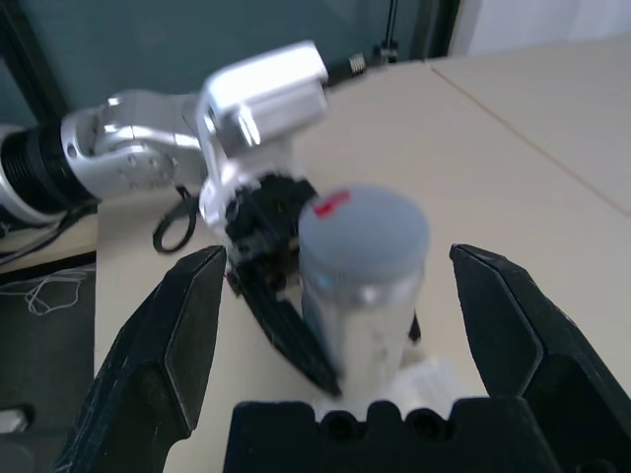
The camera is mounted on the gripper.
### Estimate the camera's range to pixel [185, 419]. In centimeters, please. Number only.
8.3

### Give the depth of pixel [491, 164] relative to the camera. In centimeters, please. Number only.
54.2

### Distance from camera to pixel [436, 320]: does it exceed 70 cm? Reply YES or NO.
NO

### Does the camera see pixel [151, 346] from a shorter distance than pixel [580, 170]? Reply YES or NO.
YES

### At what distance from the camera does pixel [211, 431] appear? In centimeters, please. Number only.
28.8

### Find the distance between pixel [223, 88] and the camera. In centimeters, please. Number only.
13.1

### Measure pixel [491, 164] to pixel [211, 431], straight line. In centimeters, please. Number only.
48.4

